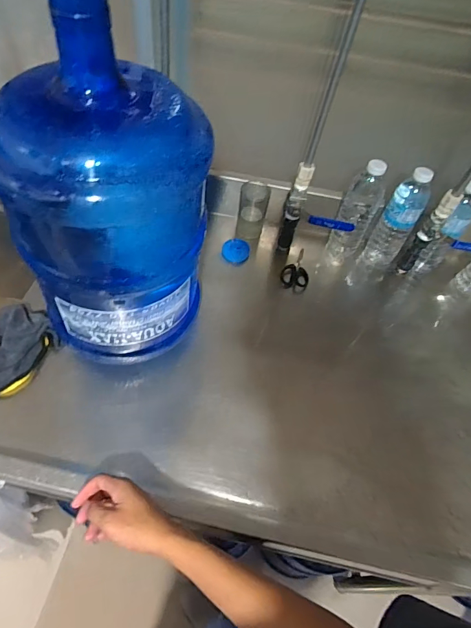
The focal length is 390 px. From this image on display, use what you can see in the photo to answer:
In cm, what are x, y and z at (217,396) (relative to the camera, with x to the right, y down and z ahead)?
(-3.3, 13.8, 66.5)

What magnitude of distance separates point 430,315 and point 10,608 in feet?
4.655

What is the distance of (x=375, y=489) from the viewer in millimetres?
578

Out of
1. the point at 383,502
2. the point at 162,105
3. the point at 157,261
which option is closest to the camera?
the point at 162,105

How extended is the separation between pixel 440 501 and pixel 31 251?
0.637m

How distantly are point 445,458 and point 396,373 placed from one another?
0.447 feet

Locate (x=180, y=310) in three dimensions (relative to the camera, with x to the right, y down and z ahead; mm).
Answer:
(-84, -7, 584)

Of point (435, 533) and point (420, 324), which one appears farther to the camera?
point (420, 324)

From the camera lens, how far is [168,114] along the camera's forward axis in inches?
16.26

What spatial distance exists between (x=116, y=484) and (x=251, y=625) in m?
0.204

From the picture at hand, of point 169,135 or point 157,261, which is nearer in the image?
point 169,135

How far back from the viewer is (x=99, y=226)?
45.8 cm

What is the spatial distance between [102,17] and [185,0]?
41.1cm

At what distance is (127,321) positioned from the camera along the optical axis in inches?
20.48

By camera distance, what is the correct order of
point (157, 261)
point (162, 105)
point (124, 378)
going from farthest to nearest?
point (124, 378) > point (157, 261) > point (162, 105)

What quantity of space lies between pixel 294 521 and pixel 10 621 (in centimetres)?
112.4

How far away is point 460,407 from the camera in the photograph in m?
0.644

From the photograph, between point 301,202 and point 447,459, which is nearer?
point 447,459

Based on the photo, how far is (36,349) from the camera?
629mm

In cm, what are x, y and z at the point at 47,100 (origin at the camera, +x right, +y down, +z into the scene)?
(-18.8, -21.3, 37.0)

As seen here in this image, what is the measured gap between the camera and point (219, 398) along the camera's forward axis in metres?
0.659

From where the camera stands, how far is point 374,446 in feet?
1.987

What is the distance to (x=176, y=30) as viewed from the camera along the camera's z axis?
666mm
